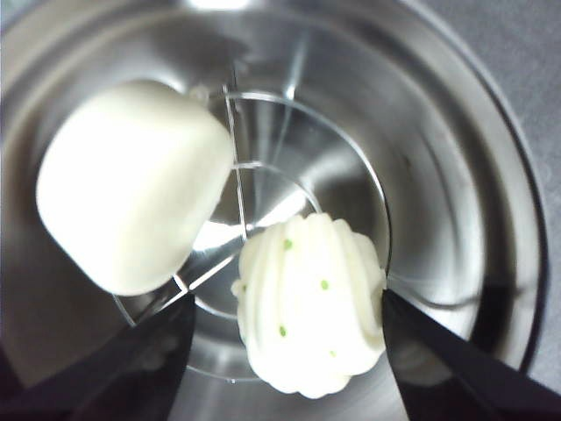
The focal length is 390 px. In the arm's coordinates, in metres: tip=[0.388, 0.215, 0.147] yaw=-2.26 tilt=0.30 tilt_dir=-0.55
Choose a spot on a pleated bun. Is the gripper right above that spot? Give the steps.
Pleated bun: pixel (312, 307)
Going straight down, the gripper lands at: (290, 304)
Gap right in the picture ≈ 0.006 m
Gap up in the picture ≈ 0.000 m
Picture right, in the arm's axes = (cos(yaw), sin(yaw)) = (cos(-2.26), sin(-2.26)) = (-0.636, -0.772)
Picture up, in the arm's axes = (-sin(yaw), cos(yaw)) = (0.772, -0.636)
Move = gap right * picture right + gap up * picture up = 0.006 * (-0.636, -0.772) + 0.000 * (0.772, -0.636) = (-0.004, -0.005) m
Target = tip + move = (0.388, 0.215) + (-0.004, -0.005) = (0.384, 0.210) m
Distance to move = sqrt((-0.004)^2 + (-0.005)^2) = 0.006 m
Lined up (within 0.02 m)? 0.006 < 0.02, so yes
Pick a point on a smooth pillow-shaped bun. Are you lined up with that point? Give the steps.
Smooth pillow-shaped bun: pixel (131, 184)
Going straight down, the gripper lands at: (290, 304)
Gap right in the picture ≈ -0.042 m
Gap up in the picture ≈ 0.037 m
Picture right, in the arm's axes = (cos(yaw), sin(yaw)) = (cos(-2.26), sin(-2.26)) = (-0.636, -0.772)
Picture up, in the arm's axes = (-sin(yaw), cos(yaw)) = (0.772, -0.636)
Move = gap right * picture right + gap up * picture up = -0.042 * (-0.636, -0.772) + 0.037 * (0.772, -0.636) = (0.055, 0.009) m
Target = tip + move = (0.388, 0.215) + (0.055, 0.009) = (0.443, 0.224) m
Distance to move = sqrt(0.055^2 + 0.009^2) = 0.056 m
Lined up (within 0.02 m)? 0.056 >= 0.02, so no
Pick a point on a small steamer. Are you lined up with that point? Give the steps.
Small steamer: pixel (456, 175)
Going straight down, the gripper lands at: (290, 304)
Gap right in the picture ≈ 0.067 m
Gap up in the picture ≈ 0.041 m
Picture right, in the arm's axes = (cos(yaw), sin(yaw)) = (cos(-2.26), sin(-2.26)) = (-0.636, -0.772)
Picture up, in the arm's axes = (-sin(yaw), cos(yaw)) = (0.772, -0.636)
Move = gap right * picture right + gap up * picture up = 0.067 * (-0.636, -0.772) + 0.041 * (0.772, -0.636) = (-0.011, -0.078) m
Target = tip + move = (0.388, 0.215) + (-0.011, -0.078) = (0.377, 0.137) m
Distance to move = sqrt((-0.011)^2 + (-0.078)^2) = 0.079 m
Lined up (within 0.02 m)? 0.079 >= 0.02, so no
